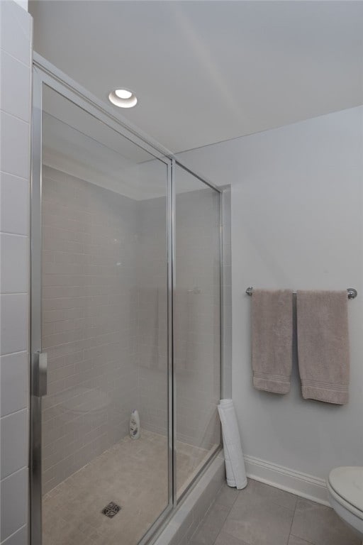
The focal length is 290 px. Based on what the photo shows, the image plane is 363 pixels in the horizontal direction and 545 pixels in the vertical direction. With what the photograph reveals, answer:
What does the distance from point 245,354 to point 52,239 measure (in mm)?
1444

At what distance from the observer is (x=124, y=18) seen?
3.49 feet

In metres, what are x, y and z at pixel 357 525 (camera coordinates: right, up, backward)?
(0.67, -0.96, -1.10)

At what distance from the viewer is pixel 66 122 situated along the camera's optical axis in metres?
1.12

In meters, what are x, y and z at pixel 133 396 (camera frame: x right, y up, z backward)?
(-0.26, -0.67, -1.57)

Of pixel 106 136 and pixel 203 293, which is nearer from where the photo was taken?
pixel 106 136

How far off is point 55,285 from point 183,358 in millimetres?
923

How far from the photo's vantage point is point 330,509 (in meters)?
1.62

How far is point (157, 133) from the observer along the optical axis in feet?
6.23

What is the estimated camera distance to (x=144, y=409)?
1595 mm

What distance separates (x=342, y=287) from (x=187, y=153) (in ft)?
4.69

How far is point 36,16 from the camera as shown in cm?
107

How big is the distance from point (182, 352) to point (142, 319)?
1.05ft

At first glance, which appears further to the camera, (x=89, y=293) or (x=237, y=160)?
(x=237, y=160)

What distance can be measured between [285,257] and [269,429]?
3.63ft

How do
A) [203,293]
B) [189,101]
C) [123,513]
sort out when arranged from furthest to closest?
[203,293]
[189,101]
[123,513]

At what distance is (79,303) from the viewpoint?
4.29 feet

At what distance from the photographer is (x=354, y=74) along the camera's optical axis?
1372mm

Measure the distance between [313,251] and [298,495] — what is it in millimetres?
1463

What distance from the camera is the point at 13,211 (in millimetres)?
747

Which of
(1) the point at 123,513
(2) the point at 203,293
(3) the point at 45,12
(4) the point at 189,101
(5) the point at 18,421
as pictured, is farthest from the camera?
(2) the point at 203,293

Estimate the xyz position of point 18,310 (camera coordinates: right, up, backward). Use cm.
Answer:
(-43, -10, -76)

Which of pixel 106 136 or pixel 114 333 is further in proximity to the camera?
pixel 114 333
